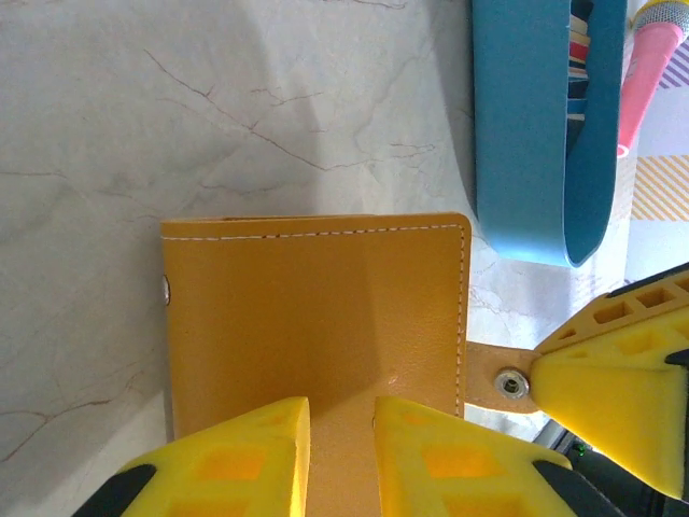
The snap at (509, 382) or the blue tray at (517, 129): which one is farther away from the camera? Return JSON.
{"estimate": "blue tray"}
Find the distance between the credit cards at (580, 54) and the snap at (509, 382). (Unit: mm) Return JSON.
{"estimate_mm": 195}
Give me the range from the camera to the credit cards at (580, 54). (Unit: mm) Return JSON.
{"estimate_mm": 227}
Judging from the image, how far is the blue tray at (517, 129) from the spot at pixel (191, 205) in mm? Return JSON.
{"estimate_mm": 146}
Does the spot at pixel (500, 257) appear deeper in the image than the spot at pixel (353, 195)? Return JSON.
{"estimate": true}
If I'm looking through this camera, how far away is the spot at pixel (343, 190) in mm? Return JSON.
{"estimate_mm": 144}
